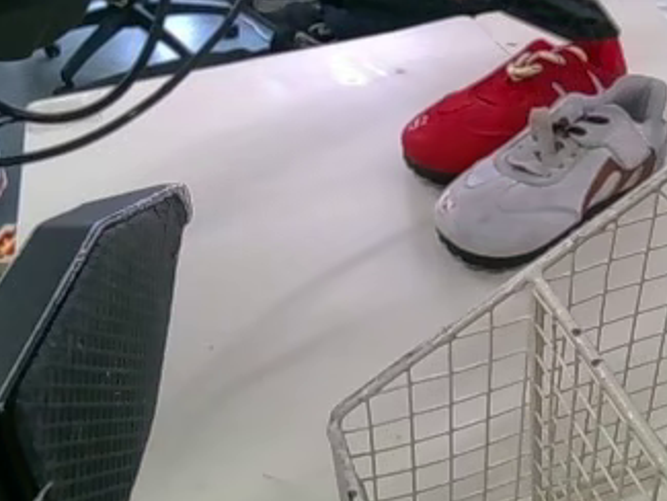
How far is the surface at 230,368 to the surface at 239,364? In centimetres, please.
=> My estimate is 0.5 cm.
camera-to-surface at 202,335 minus camera-to-surface at 157,220? In centimetres, please.
=> Just about 33.4 cm.
What's the distance to the surface at 520,475 from the camera position? In centimetres, please.
=> About 33.3 cm.
Calculate the distance from the surface at 520,475 to the surface at 202,335. In centimetres, please.
=> Around 18.0 cm.
